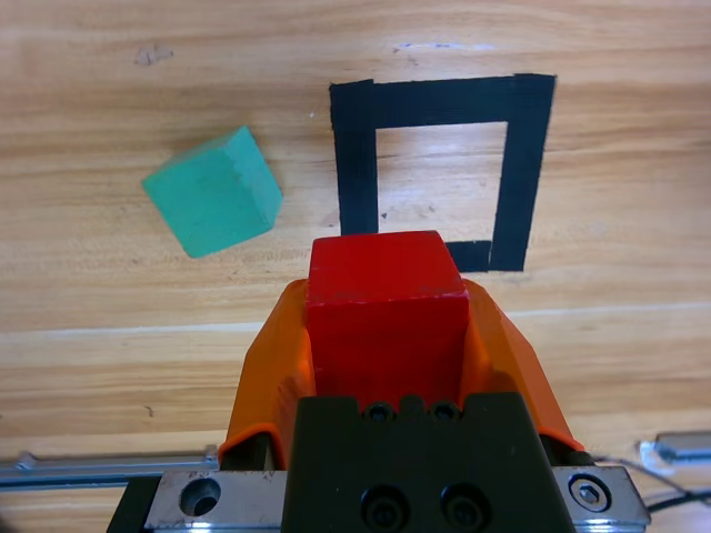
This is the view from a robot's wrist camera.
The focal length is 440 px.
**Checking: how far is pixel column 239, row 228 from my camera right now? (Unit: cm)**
18.5

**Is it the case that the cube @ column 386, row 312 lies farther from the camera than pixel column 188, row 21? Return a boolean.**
false

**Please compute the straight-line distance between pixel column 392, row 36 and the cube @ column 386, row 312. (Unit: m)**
0.137

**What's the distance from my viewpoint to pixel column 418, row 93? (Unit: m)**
0.198

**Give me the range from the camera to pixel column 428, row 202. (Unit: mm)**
224

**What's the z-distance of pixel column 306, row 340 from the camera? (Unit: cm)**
10.9

